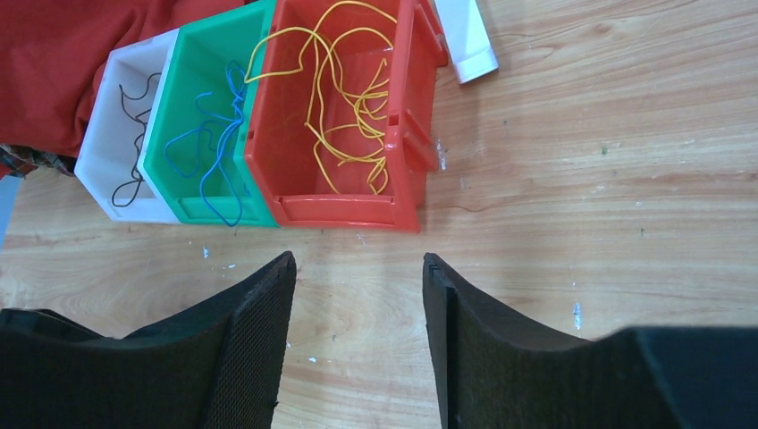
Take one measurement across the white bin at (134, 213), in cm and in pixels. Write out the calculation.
Real size ≈ 18.5 cm
Edges: (126, 46), (128, 221)
Size in the image = √((128 − 126)² + (221 − 46)²) = 175 px
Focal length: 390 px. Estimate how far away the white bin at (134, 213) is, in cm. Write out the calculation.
Distance from the camera = focal length × real size / size in the image = 390 × 18.5 / 175 = 41.2 cm
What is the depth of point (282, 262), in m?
0.130
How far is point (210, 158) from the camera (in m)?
0.377
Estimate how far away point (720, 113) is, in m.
0.217
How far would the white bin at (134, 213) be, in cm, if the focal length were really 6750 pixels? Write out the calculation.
Distance from the camera = focal length × real size / size in the image = 6750 × 18.5 / 175 = 713.6 cm
